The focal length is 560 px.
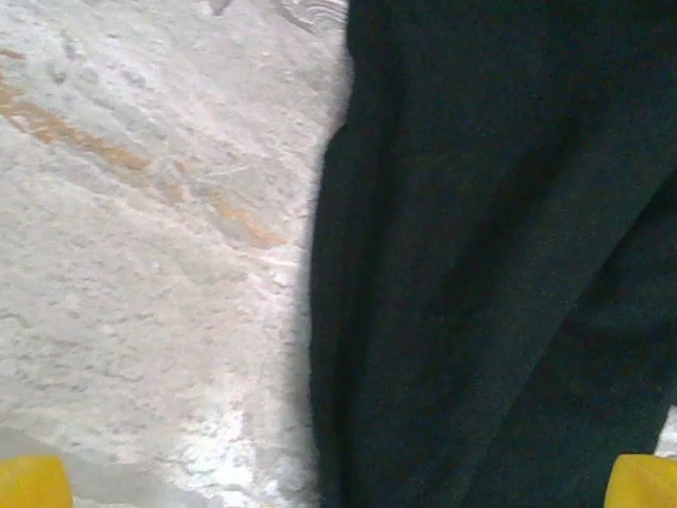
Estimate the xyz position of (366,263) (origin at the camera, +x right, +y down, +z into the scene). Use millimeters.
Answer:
(11, 4, 211)

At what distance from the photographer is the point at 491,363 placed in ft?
0.653

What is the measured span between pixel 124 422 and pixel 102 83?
11.0 cm

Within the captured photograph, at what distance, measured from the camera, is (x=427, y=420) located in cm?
19.1

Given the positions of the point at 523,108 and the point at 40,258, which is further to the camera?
the point at 523,108

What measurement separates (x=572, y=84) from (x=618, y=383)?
127 mm

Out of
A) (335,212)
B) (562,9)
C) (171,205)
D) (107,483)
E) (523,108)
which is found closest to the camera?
(107,483)

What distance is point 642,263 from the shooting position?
237mm

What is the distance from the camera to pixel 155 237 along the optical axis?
0.183 m

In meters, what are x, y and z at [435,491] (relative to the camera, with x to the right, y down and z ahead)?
(0.032, 0.080, 0.183)

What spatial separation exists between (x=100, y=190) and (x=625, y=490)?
163 mm

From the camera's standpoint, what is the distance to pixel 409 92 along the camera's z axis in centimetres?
22.5

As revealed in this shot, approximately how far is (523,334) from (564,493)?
2.59 inches

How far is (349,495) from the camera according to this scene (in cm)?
18.4

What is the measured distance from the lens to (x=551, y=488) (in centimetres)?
20.9

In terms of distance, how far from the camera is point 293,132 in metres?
0.215

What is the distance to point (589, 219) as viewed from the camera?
0.721 ft

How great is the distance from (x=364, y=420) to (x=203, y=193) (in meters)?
0.096

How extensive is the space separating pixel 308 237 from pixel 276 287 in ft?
0.076

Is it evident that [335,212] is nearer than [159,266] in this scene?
No

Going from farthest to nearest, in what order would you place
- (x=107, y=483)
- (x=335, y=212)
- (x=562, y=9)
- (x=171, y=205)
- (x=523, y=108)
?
(x=562, y=9) > (x=523, y=108) > (x=335, y=212) > (x=171, y=205) > (x=107, y=483)

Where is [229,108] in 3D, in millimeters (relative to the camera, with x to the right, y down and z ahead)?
(-40, -53, 204)

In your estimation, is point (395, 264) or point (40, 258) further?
point (395, 264)
